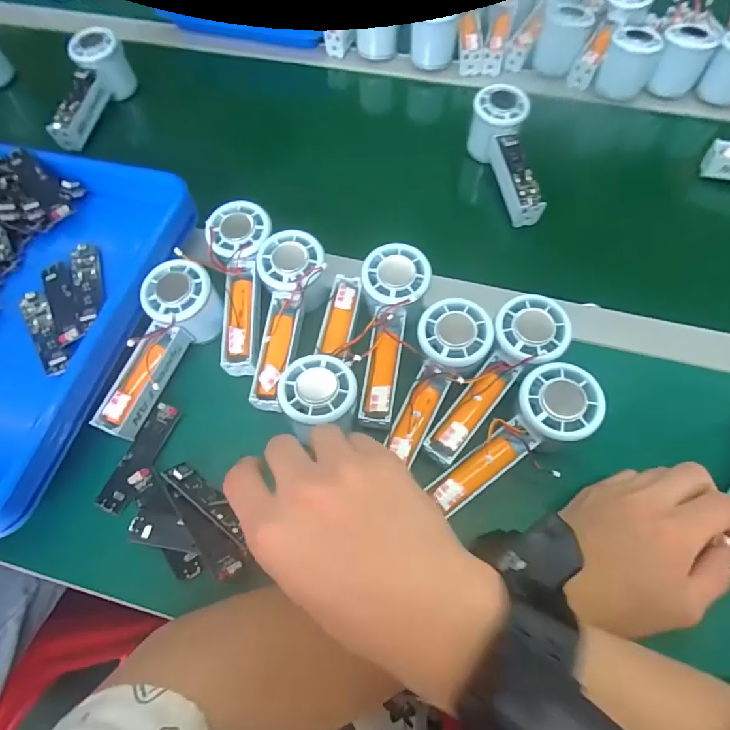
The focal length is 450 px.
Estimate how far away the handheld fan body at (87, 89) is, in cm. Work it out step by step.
Edges: (107, 28), (75, 152)
Physical span ≈ 15.8 cm
Apparent span = √((107 − 75)² + (152 − 28)²) = 128 px
Depth = focal length × physical span / apparent span = 450 × 15.8 / 128 = 55.5 cm
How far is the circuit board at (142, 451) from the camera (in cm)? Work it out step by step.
Edges: (173, 406), (106, 511)
Physical span ≈ 10.1 cm
Apparent span = √((173 − 106)² + (511 − 406)²) = 125 px
Depth = focal length × physical span / apparent span = 450 × 10.1 / 125 = 36.4 cm
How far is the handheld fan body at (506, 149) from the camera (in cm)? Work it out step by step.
Edges: (492, 84), (514, 228)
Physical span ≈ 15.7 cm
Apparent span = √((514 − 492)² + (228 − 84)²) = 146 px
Depth = focal length × physical span / apparent span = 450 × 15.7 / 146 = 48.4 cm
